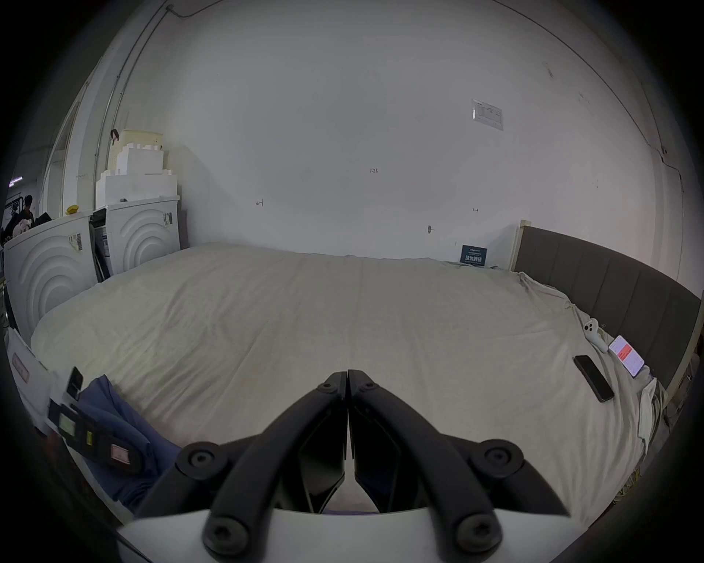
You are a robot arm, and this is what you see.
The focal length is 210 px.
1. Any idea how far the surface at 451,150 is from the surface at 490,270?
about 693 mm
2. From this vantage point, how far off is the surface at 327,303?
about 530 mm
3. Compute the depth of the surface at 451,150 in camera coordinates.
about 921 mm
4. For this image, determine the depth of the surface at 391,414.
about 61 mm
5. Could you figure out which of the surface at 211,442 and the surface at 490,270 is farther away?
the surface at 490,270
